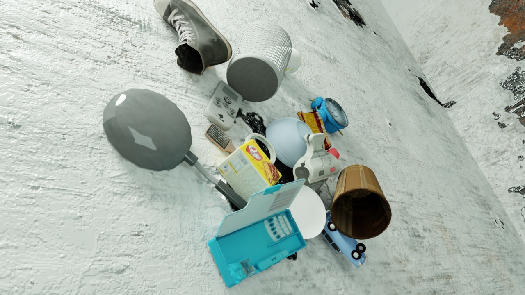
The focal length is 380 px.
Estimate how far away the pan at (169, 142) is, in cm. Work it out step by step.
Edges: (122, 92), (240, 208)
True size across the view ~ 32.4 cm
Size in pixels = sqrt((240 - 122)**2 + (208 - 92)**2) = 165 px
Depth = focal length * true size / size in pixels = 380 * 32.4 / 165 = 74.6 cm
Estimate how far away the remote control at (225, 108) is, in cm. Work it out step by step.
Edges: (233, 89), (215, 124)
True size across the view ~ 9.7 cm
Size in pixels = sqrt((233 - 215)**2 + (124 - 89)**2) = 39 px
Depth = focal length * true size / size in pixels = 380 * 9.7 / 39 = 94.5 cm
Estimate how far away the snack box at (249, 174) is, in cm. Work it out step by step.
Edges: (232, 152), (264, 190)
True size across the view ~ 10.5 cm
Size in pixels = sqrt((264 - 232)**2 + (190 - 152)**2) = 50 px
Depth = focal length * true size / size in pixels = 380 * 10.5 / 50 = 79.8 cm
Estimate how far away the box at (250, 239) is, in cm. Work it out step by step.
Edges: (303, 180), (227, 286)
True size across the view ~ 25.6 cm
Size in pixels = sqrt((303 - 227)**2 + (286 - 180)**2) = 130 px
Depth = focal length * true size / size in pixels = 380 * 25.6 / 130 = 74.8 cm
